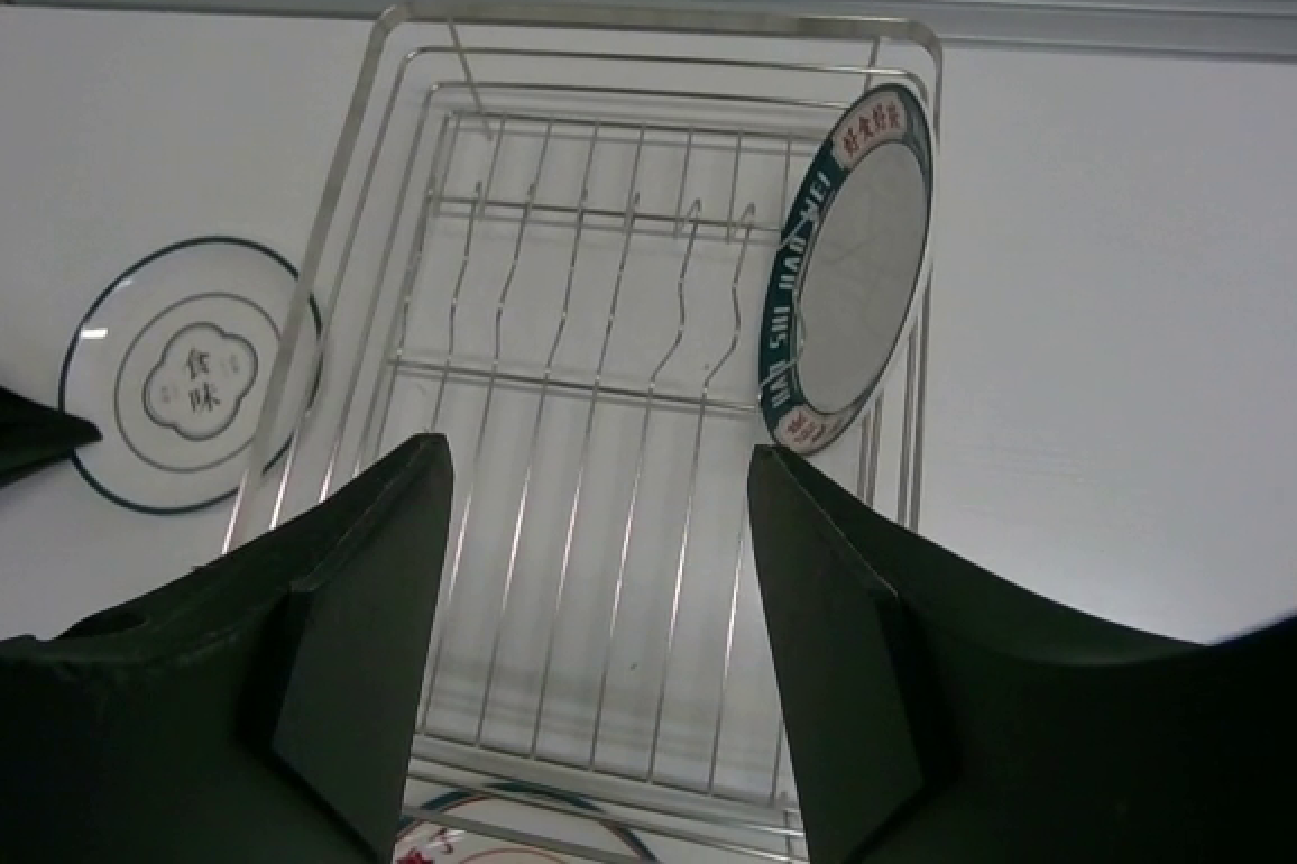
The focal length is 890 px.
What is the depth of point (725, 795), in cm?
44.1
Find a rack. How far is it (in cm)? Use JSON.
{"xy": [559, 189], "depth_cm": 57.2}
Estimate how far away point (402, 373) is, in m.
0.544
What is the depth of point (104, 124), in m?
0.646
